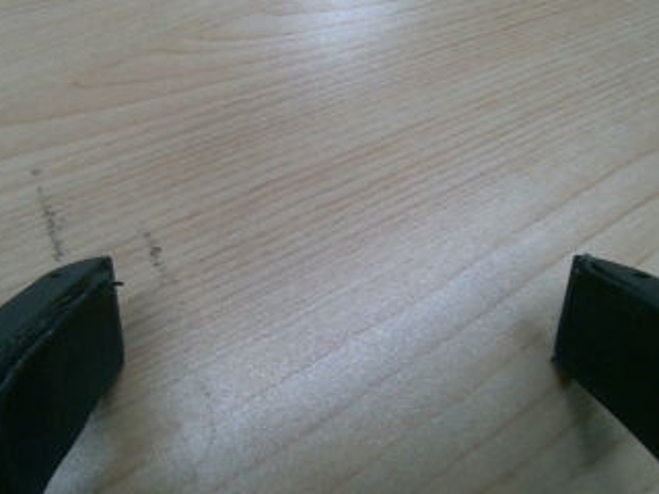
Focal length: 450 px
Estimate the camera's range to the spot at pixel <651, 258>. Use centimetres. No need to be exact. 11 cm
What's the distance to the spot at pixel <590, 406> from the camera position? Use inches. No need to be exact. 4 in
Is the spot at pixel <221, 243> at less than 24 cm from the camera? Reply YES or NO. YES
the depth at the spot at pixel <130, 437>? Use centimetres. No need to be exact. 9 cm
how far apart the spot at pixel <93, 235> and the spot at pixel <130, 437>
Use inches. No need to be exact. 2 in
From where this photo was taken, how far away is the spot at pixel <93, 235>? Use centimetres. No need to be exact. 10 cm
